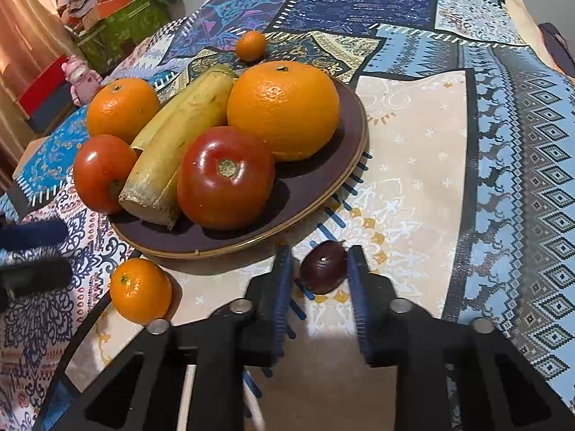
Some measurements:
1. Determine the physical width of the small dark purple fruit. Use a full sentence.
The estimated width of the small dark purple fruit is 2.5 cm.
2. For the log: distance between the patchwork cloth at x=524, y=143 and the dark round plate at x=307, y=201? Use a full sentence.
The estimated distance from the dark round plate to the patchwork cloth is 12.8 cm.
